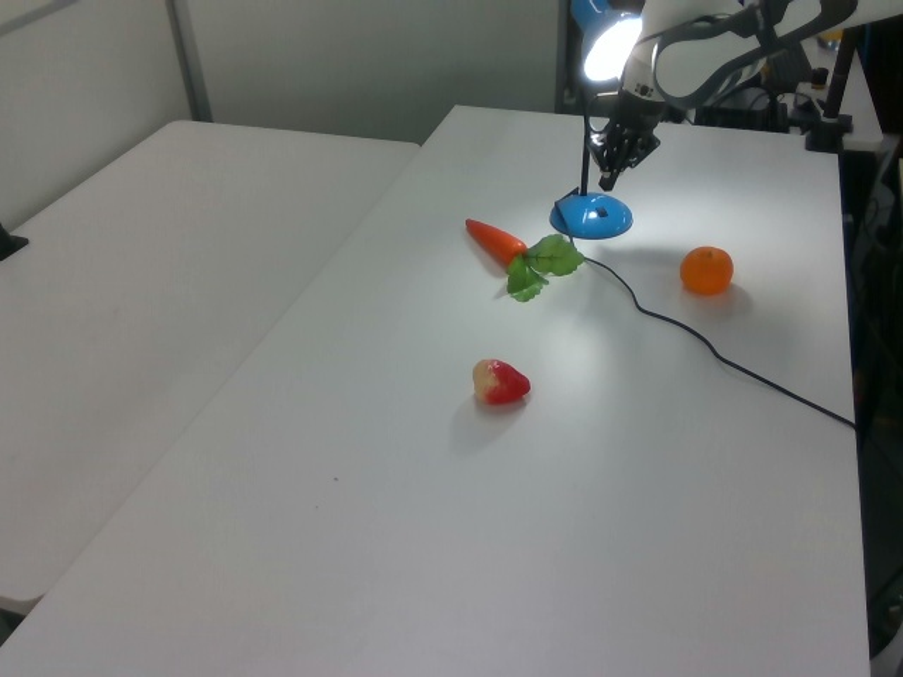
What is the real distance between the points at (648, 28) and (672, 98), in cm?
13.3
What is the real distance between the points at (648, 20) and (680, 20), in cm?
4.4
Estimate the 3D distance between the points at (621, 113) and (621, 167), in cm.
10.7
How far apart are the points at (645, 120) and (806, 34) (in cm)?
30.1
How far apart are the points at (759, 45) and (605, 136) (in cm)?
31.4
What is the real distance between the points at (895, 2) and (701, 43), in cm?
20.5
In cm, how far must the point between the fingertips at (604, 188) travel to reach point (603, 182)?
2.2
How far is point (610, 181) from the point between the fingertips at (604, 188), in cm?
2.6
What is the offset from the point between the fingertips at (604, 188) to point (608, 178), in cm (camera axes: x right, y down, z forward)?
0.2, -1.1, -2.5
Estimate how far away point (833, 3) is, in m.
0.93
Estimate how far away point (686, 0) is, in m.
1.10
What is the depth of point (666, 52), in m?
1.05
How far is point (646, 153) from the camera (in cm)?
132.8
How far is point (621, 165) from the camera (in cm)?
132.5
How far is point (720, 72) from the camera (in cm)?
102.9
